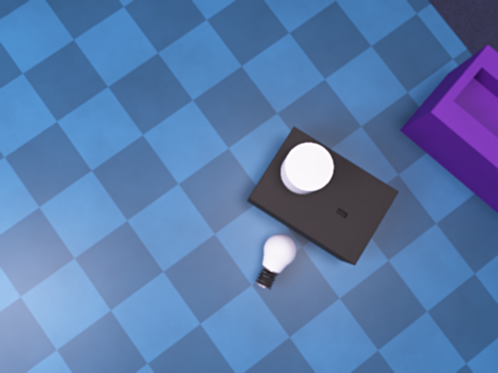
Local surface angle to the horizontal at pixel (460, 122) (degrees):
0 degrees
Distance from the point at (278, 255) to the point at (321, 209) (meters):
0.046 metres
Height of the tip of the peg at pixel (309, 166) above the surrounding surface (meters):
0.026 metres
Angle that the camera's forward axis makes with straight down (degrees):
6 degrees
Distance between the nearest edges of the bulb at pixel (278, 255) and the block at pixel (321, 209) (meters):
0.006 metres
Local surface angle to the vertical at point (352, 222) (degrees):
90 degrees
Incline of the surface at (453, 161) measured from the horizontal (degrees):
90 degrees
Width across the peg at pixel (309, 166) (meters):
0.030 metres
